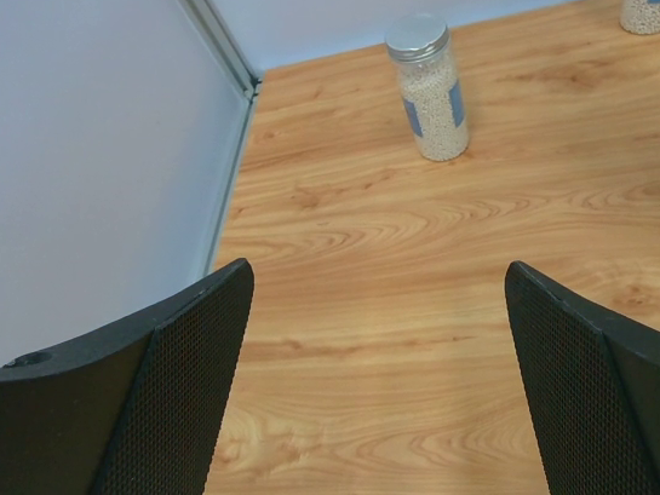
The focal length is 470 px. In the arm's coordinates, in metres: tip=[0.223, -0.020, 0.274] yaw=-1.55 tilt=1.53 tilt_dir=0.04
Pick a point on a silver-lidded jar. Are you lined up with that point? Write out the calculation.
Silver-lidded jar: pixel (429, 90)
Spot straight below the gripper: (479, 449)
Gap right in the picture ≈ -0.001 m
Gap up in the picture ≈ 0.289 m
Picture right, in the arm's axes = (cos(yaw), sin(yaw)) = (cos(-1.55), sin(-1.55)) = (0.021, -1.000)
Picture up, in the arm's axes = (-sin(yaw), cos(yaw)) = (1.000, 0.021)
Move = gap right * picture right + gap up * picture up = -0.001 * (0.021, -1.000) + 0.289 * (1.000, 0.021) = (0.289, 0.007) m
New position = tip + move = (0.223, -0.020) + (0.289, 0.007) = (0.512, -0.013) m
Length of the move = sqrt(0.289^2 + 0.007^2) = 0.289 m
Lined up (within 0.02 m)? 0.289 >= 0.02, so no
